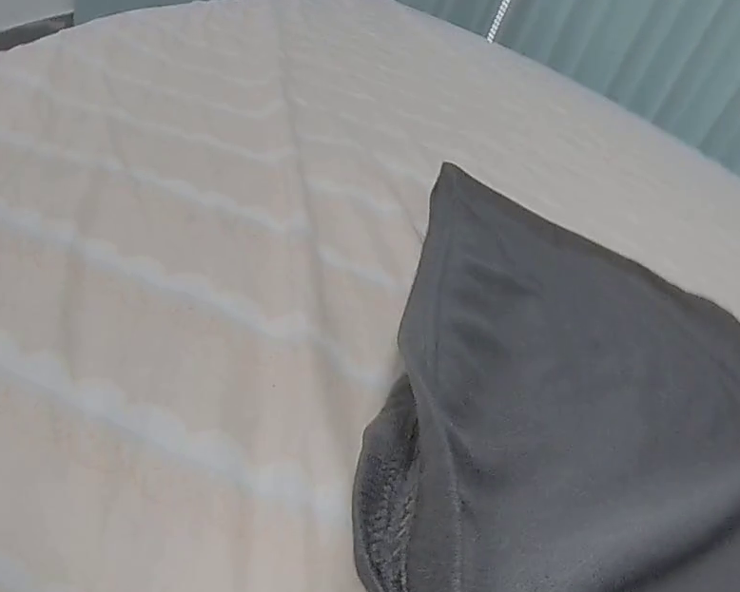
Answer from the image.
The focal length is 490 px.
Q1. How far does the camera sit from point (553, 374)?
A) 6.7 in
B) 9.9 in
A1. B

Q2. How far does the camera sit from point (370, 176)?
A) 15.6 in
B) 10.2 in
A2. A

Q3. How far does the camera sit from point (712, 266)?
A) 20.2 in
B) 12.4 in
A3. A

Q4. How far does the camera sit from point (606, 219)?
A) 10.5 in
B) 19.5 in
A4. B

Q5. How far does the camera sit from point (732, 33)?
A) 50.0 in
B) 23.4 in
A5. A

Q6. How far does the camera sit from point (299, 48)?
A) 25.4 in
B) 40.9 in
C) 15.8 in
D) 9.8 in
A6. A

